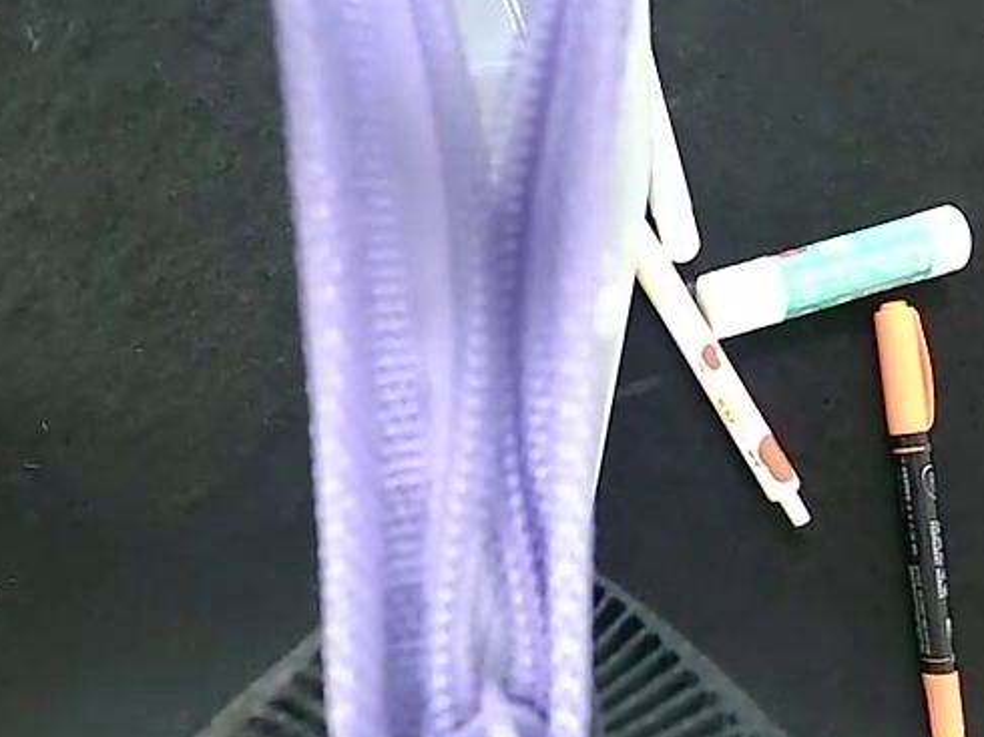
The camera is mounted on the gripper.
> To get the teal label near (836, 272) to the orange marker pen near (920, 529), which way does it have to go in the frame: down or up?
down
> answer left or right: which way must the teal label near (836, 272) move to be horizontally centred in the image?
left
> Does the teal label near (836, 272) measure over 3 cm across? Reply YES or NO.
NO
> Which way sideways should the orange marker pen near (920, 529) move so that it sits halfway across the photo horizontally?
left
